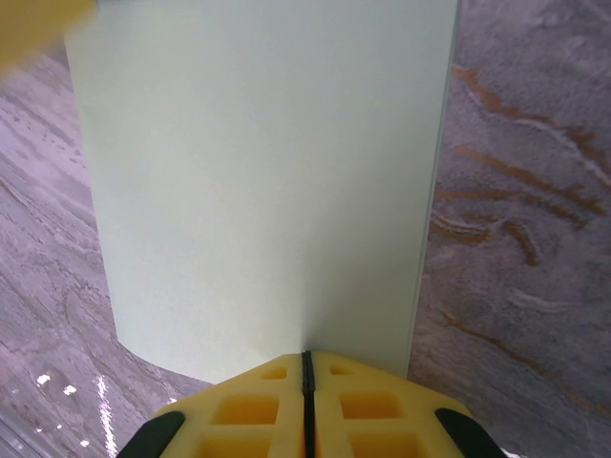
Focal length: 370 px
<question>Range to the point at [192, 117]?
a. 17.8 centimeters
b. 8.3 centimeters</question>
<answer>b</answer>
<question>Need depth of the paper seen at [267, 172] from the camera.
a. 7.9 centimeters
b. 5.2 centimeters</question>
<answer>a</answer>
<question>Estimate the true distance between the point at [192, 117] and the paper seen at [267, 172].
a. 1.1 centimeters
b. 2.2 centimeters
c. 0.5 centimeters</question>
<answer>b</answer>
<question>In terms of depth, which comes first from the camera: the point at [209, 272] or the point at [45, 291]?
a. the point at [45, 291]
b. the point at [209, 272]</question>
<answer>b</answer>
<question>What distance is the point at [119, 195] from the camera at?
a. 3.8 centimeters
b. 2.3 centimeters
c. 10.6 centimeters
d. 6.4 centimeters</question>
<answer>c</answer>
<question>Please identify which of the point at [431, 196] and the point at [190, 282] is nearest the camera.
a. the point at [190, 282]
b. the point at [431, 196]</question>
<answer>b</answer>
